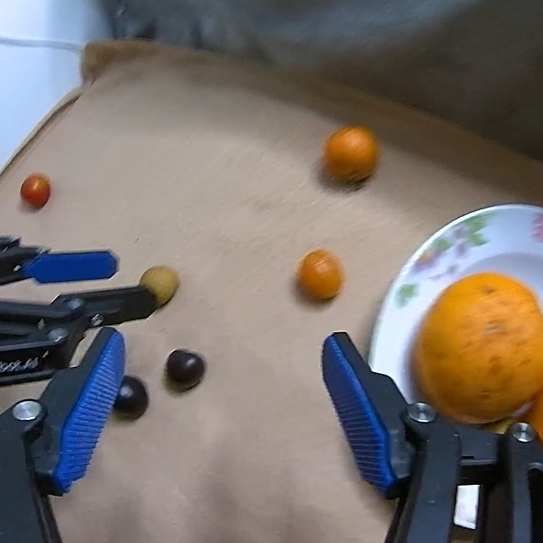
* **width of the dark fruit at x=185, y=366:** 2.3 centimetres
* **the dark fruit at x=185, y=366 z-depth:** 21.3 centimetres
